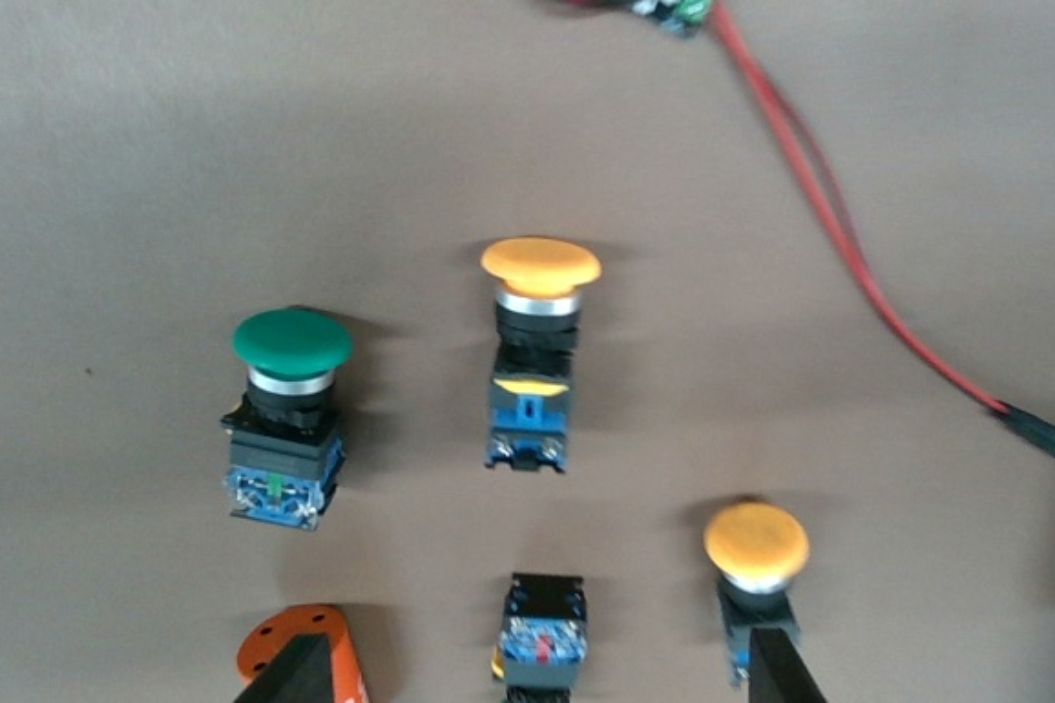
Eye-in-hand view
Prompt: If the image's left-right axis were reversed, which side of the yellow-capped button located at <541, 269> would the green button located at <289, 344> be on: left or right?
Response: Right

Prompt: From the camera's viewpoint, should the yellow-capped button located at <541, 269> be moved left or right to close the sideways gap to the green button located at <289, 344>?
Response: Left

